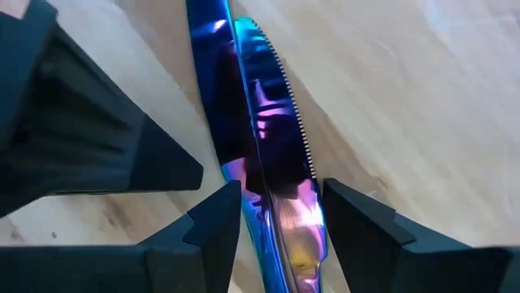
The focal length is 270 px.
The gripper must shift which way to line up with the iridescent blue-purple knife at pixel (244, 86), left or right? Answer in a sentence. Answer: Horizontally, the iridescent blue-purple knife at pixel (244, 86) is offset from the gripper to the left.
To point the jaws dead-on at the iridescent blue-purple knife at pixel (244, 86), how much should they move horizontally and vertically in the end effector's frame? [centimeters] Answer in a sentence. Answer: The alignment correction needed for the iridescent blue-purple knife at pixel (244, 86) in the gripper's frame is 1.6cm to the left and 4.1cm up.
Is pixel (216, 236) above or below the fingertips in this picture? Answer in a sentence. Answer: Pixel (216, 236) appears below the fingertips in the picture.
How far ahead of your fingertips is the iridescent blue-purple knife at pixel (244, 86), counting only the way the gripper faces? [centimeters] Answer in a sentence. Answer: Along the gripper's pointing direction, the iridescent blue-purple knife at pixel (244, 86) lies ahead of the fingertips by 1.0cm.
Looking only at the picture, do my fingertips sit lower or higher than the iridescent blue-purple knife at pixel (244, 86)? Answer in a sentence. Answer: In the picture, the fingertips appear lower than the iridescent blue-purple knife at pixel (244, 86).
